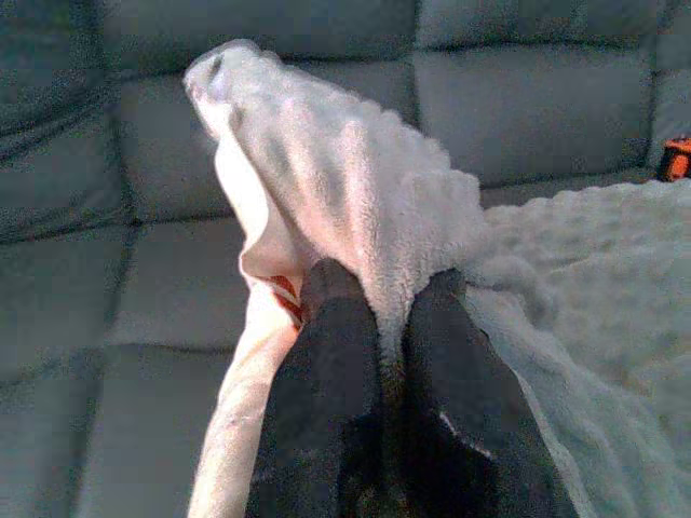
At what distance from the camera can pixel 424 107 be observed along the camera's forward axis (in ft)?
2.830

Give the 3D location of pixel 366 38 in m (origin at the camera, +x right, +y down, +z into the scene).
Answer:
(0.029, -0.411, 0.811)

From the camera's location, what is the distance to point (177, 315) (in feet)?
1.940

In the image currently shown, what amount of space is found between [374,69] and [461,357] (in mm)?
861

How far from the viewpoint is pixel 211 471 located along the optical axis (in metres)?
0.075

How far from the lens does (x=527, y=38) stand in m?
0.881

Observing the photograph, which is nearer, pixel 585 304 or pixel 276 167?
pixel 276 167

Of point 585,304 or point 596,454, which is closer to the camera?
point 596,454

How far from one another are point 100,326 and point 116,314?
26 mm

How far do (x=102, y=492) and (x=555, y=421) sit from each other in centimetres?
45.1

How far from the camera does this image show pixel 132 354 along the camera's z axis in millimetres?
535

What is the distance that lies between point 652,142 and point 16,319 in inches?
48.71

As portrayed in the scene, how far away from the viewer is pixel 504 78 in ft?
2.862

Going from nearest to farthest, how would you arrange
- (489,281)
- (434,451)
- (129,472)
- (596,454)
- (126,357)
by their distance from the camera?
(434,451)
(596,454)
(489,281)
(129,472)
(126,357)

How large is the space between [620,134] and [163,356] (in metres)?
1.008

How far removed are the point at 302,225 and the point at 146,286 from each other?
60.7 cm

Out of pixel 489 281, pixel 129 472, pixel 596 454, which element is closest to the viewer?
pixel 596 454

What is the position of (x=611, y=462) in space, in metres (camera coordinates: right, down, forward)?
(0.054, 0.042, 0.089)

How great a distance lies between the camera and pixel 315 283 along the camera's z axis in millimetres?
83

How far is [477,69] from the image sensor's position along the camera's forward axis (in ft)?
2.839

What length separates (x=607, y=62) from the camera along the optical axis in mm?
925

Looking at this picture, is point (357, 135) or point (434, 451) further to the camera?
point (357, 135)

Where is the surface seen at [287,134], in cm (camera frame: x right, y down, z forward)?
(-1.6, -3.2, 11.2)
